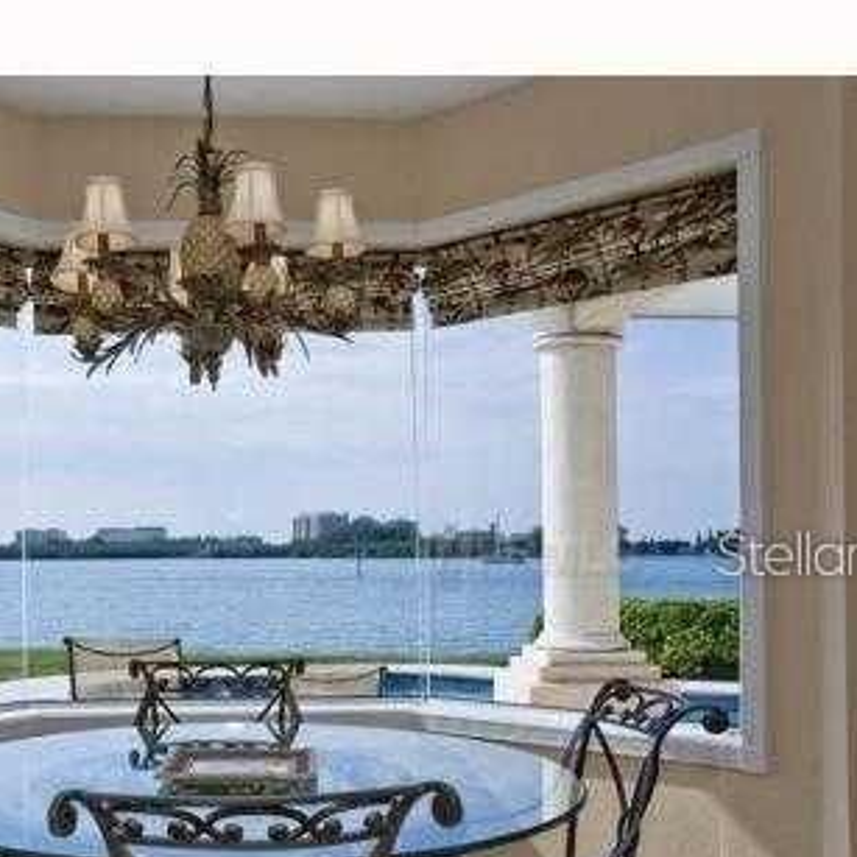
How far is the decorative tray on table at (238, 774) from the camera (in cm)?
229.4
